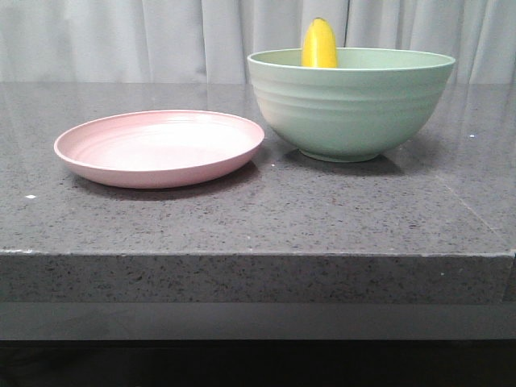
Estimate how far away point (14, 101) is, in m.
0.855
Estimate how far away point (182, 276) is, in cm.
25.8
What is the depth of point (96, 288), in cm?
26.3
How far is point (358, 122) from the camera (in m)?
0.331
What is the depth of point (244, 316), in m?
0.295
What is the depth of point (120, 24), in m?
0.815
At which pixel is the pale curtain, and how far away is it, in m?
(42, 41), 0.805 m
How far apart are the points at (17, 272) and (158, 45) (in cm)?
65.1
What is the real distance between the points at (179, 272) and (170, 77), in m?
0.662
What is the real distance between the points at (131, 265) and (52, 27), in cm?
74.1
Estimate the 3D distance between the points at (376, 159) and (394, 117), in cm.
7.8
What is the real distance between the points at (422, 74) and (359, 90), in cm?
5.4
